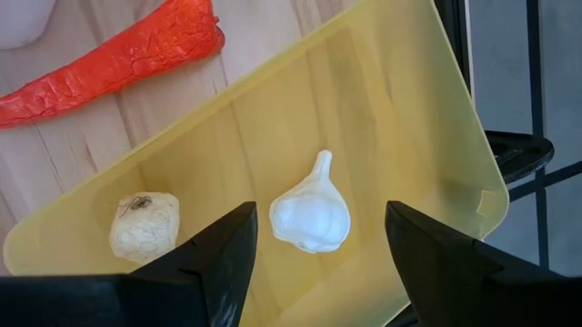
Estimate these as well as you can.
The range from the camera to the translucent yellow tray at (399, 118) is 25.4 cm.
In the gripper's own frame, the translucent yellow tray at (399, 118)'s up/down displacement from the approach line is 0.3 cm up.
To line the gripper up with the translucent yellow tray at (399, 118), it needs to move 8.1 cm to the right.
